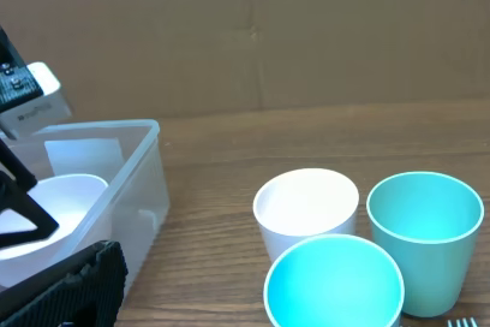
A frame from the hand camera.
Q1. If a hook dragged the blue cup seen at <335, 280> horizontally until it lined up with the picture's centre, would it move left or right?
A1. Left

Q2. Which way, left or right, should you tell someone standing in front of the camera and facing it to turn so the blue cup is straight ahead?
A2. Left

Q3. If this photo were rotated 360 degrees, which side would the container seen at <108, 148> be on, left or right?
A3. Left

